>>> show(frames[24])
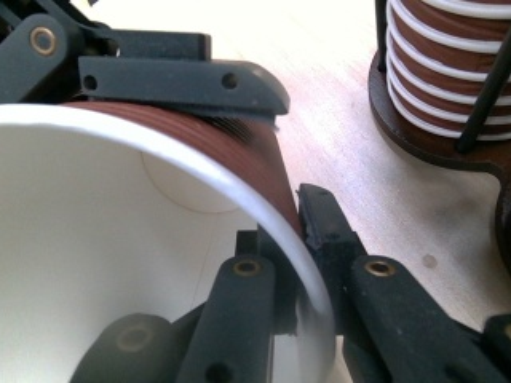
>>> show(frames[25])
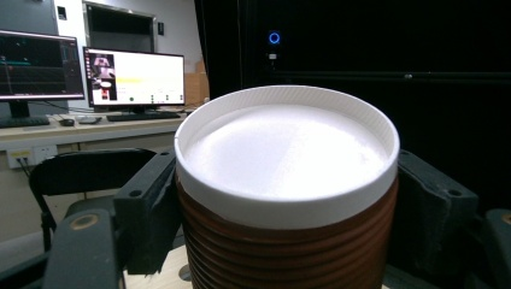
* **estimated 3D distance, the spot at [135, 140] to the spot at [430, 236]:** 1.633 m
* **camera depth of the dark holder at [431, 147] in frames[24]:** 0.172 m
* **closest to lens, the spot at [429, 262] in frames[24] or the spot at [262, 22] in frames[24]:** the spot at [429, 262] in frames[24]
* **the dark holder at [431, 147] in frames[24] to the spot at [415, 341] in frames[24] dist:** 0.144 m
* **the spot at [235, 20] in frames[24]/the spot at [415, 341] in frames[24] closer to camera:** the spot at [415, 341] in frames[24]
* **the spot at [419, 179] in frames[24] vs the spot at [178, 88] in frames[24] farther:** the spot at [419, 179] in frames[24]
